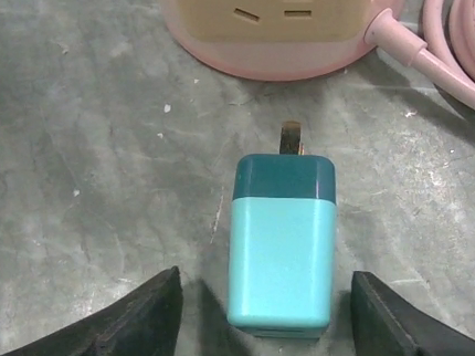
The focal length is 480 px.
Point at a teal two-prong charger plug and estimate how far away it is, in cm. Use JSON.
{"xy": [282, 250], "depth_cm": 11.8}
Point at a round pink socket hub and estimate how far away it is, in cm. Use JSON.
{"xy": [268, 62], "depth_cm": 16.9}
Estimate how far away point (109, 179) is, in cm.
17.0
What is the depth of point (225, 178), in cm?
16.9
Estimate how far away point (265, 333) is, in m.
0.13
